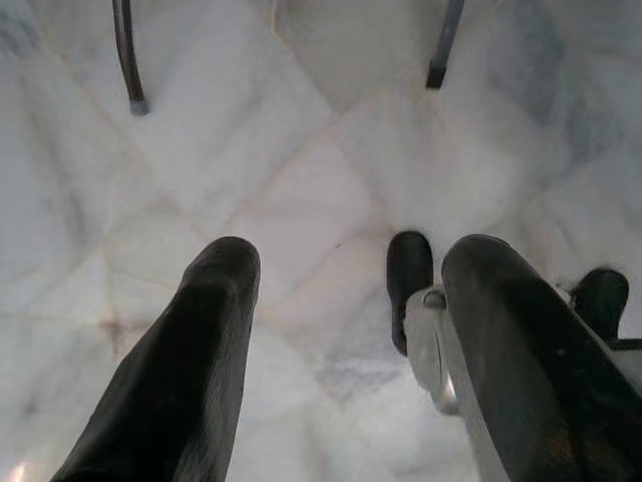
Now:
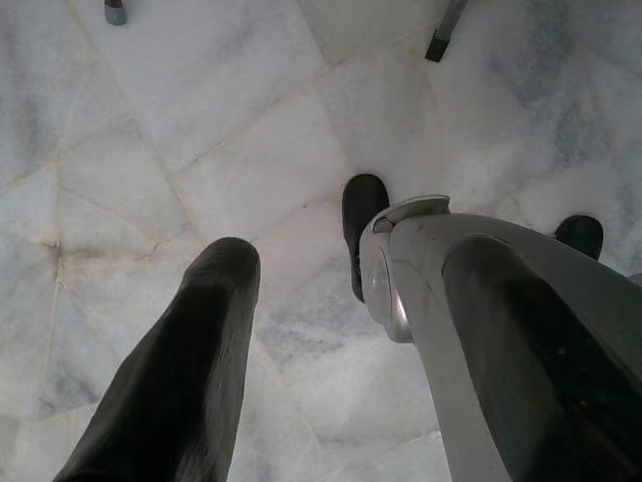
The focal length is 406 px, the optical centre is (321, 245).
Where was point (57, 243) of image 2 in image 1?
[114, 322]
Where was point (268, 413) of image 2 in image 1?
[338, 454]
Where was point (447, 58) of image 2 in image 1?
[447, 84]
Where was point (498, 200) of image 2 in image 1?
[524, 205]
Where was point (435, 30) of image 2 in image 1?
[430, 61]
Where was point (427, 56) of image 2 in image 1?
[428, 86]
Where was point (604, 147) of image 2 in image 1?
[618, 135]
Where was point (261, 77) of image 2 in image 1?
[277, 135]
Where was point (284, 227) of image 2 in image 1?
[323, 269]
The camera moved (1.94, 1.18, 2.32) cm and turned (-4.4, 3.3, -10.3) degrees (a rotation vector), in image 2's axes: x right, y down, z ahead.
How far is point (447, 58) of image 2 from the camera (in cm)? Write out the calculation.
Same point in image 1: (447, 84)
Lens distortion: small
Without the rotation = (447, 84) rotated by (4.4, -3.3, 10.3) degrees = (455, 74)
Disparity in y = 74 - 58 = 16 px
Pixels from centre = 74 - 245 = -171 px
Depth = (focal length * move down - pixels from centre * move ahead) / disparity = (406 * 1.18 - (-171) * 2.32) / 16 = (479.08 - (-396.72)) / 16 = 875.8 / 16 = 54.7 cm
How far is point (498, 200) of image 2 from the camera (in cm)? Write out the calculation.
Same point in image 1: (524, 205)
Lens distortion: small
Without the rotation = (524, 205) rotated by (4.4, -3.3, 10.3) degrees = (503, 209)
Disparity in y = 209 - 200 = 9 px, too small to triangulate
Estimated depth: about 59.3 cm
